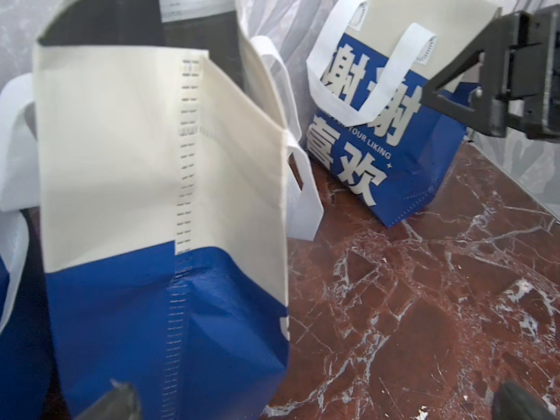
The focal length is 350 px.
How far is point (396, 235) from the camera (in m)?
0.475
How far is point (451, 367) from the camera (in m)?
0.355
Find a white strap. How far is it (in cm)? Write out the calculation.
Pixel: (15, 144)
Opposite edges: (14, 78), (17, 209)
Span in pixels = sqrt((17 - 14)**2 + (209 - 78)**2) = 131 px
Physical span ~ 4.9 cm
Distance = focal length * physical span / span in pixels = 350 * 4.9 / 131 = 13.1 cm
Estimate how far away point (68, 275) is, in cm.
13.1
